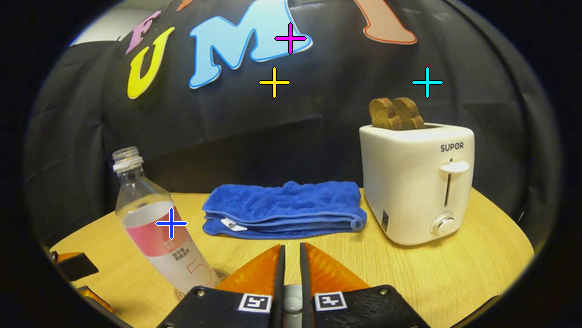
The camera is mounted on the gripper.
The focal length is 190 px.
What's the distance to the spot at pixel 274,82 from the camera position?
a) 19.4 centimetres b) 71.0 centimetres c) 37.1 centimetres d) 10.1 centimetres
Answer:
c)
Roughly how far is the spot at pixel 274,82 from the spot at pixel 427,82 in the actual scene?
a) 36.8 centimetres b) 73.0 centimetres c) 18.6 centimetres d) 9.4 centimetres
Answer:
a)
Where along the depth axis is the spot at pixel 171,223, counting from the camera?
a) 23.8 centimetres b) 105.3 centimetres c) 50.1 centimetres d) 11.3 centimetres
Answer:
d)
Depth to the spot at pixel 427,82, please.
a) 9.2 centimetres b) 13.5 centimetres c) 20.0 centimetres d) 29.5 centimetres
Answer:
d)
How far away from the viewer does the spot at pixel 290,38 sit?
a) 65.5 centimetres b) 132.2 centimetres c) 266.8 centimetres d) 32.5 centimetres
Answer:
d)
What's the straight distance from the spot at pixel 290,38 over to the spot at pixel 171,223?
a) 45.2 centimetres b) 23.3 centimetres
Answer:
a)
